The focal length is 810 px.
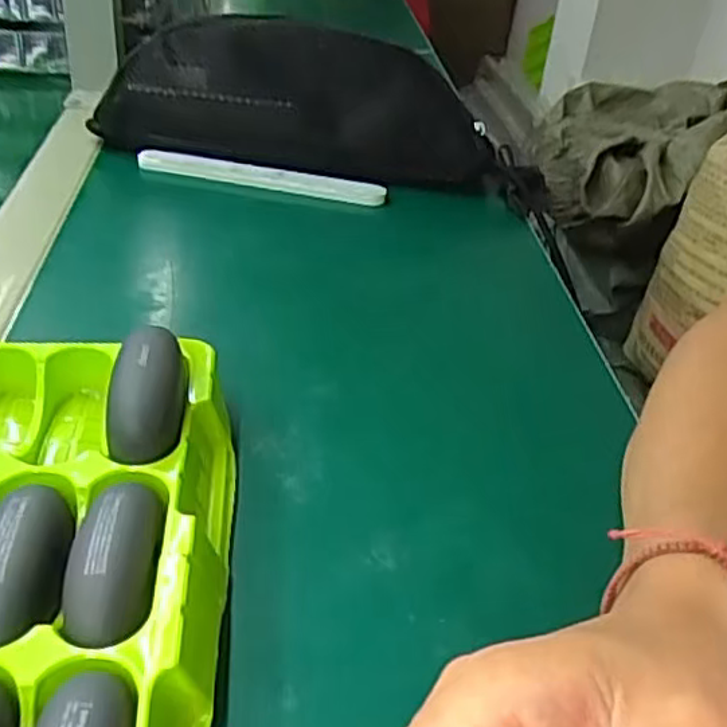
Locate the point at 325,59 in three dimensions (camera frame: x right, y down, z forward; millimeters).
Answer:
(-25, -205, 553)

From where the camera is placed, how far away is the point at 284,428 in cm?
35.4

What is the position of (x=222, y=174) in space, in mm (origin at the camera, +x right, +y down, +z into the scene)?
(-98, -132, 568)

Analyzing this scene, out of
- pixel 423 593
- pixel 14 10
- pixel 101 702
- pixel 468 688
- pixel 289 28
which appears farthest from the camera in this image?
pixel 14 10

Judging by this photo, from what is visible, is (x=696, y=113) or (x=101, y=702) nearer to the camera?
(x=101, y=702)

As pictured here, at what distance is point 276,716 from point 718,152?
1259mm

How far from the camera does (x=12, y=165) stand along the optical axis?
781 millimetres

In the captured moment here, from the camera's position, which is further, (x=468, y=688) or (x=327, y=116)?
(x=327, y=116)

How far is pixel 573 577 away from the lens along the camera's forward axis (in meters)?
0.293

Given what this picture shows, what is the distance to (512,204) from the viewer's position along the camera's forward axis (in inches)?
22.29

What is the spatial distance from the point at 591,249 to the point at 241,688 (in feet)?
4.776

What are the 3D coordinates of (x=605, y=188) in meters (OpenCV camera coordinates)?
(0.407, -0.294, 1.373)

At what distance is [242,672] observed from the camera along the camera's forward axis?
253 mm

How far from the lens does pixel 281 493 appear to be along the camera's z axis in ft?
1.057

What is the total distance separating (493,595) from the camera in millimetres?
289

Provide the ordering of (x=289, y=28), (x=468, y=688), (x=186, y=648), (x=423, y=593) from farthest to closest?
(x=289, y=28) > (x=423, y=593) > (x=186, y=648) > (x=468, y=688)

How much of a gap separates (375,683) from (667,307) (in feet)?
3.733

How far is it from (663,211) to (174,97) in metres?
1.011

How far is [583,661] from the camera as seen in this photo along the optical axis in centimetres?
17.1

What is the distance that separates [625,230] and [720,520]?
47.88 inches

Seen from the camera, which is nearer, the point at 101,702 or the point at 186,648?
the point at 101,702

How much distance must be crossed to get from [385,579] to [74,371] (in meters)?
0.162

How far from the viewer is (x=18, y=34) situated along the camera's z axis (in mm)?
702
